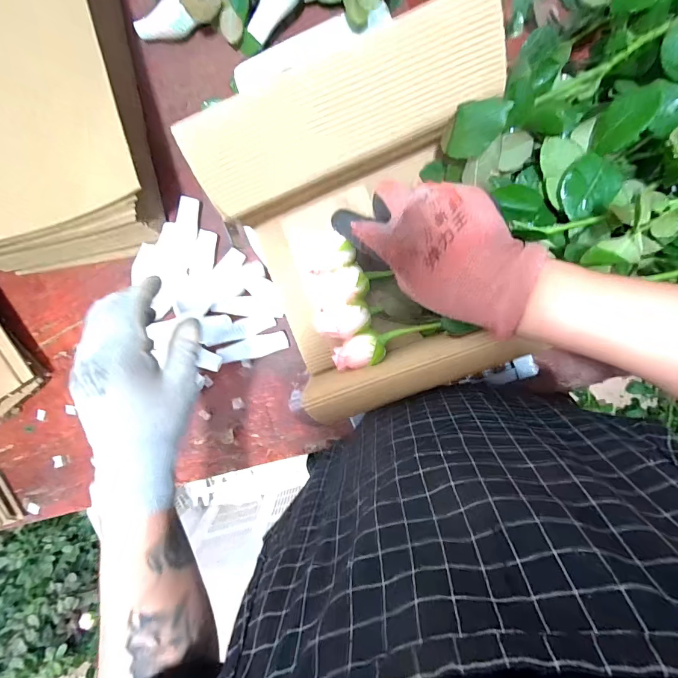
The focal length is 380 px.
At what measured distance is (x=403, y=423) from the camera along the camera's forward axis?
0.957ft

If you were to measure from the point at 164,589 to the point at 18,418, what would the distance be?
1.327ft

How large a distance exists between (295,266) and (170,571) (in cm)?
25.1

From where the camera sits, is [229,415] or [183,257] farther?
[229,415]

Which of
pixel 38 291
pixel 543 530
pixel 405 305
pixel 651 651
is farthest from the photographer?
pixel 38 291

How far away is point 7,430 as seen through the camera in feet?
1.75

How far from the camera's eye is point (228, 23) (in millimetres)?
402

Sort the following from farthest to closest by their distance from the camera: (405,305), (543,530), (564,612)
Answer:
1. (405,305)
2. (543,530)
3. (564,612)

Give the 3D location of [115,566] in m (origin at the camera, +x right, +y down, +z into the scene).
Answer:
(-0.154, 0.157, 0.269)

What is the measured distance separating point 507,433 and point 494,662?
138 mm

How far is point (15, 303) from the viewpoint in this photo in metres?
0.49

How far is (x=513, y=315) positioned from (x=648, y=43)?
25.9 cm

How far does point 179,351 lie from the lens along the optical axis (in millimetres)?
284

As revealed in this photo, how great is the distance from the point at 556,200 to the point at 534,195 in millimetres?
28

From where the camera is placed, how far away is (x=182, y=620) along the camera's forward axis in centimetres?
28.9

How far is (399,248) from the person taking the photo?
24.8cm

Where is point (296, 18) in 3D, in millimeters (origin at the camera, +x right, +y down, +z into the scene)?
(-45, -345, 410)

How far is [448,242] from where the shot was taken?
242mm

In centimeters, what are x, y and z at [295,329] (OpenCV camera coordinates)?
(-3.9, -0.9, 34.5)

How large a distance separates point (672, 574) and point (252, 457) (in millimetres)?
434

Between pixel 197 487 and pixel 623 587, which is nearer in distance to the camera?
pixel 623 587

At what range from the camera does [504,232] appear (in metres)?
0.25

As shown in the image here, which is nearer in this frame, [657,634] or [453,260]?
[657,634]
